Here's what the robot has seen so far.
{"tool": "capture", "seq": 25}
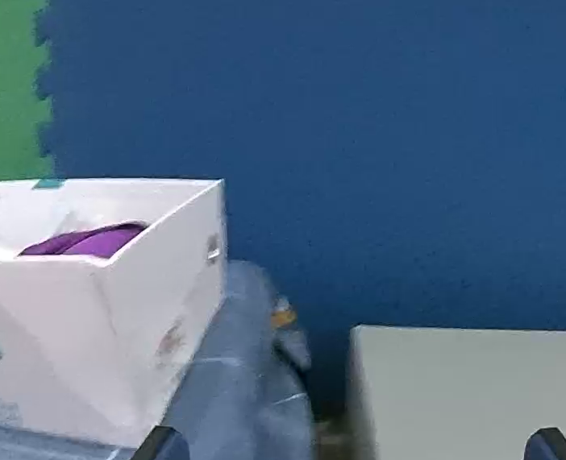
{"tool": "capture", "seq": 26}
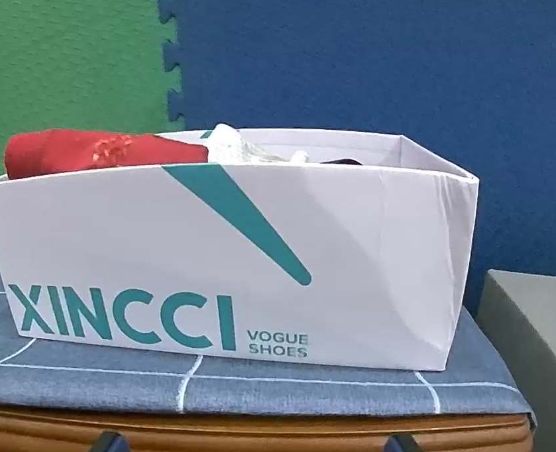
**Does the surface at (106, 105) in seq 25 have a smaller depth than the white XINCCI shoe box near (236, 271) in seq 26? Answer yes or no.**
no

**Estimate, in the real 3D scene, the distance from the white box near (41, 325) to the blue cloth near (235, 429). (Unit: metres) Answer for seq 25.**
0.139

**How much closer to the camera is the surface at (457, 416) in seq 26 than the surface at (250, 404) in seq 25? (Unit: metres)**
0.170

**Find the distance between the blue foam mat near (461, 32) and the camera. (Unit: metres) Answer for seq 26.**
0.465

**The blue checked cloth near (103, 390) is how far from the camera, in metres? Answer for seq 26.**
0.173

